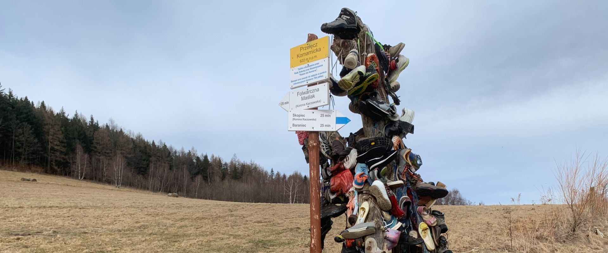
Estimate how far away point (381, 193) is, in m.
3.650
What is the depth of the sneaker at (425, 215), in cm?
424.6
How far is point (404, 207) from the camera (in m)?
4.000
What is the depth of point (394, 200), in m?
3.777
